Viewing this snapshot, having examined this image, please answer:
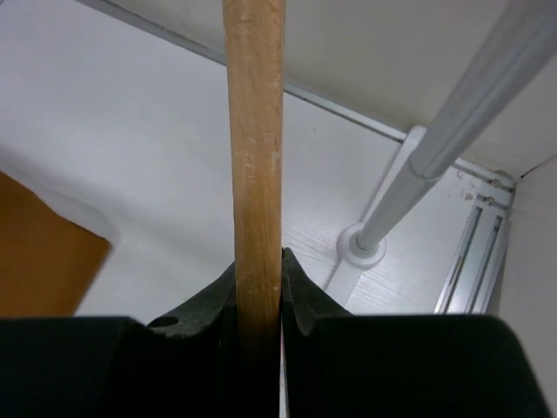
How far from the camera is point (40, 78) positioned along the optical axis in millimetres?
519

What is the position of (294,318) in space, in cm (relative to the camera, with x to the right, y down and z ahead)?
(0.3, 2.3, 7.5)

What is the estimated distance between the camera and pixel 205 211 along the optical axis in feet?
1.51

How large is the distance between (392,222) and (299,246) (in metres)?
0.15

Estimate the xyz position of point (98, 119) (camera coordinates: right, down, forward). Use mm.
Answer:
(-265, -134, 499)

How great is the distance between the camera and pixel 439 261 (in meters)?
0.44

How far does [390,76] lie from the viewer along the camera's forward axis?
0.42 m

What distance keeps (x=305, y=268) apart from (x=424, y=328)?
41.0 centimetres

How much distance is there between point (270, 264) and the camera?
87 millimetres

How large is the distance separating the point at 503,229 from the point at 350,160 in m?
0.22

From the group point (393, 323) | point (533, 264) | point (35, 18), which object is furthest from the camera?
point (35, 18)

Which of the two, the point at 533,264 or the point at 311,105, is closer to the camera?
the point at 533,264

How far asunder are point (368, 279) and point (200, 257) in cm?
21.5

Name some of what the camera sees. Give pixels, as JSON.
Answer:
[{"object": "hanger", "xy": [254, 131]}]

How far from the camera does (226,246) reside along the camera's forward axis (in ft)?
1.46

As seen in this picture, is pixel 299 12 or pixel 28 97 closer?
pixel 299 12

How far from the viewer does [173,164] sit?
0.48 meters

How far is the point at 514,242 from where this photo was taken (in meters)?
0.43
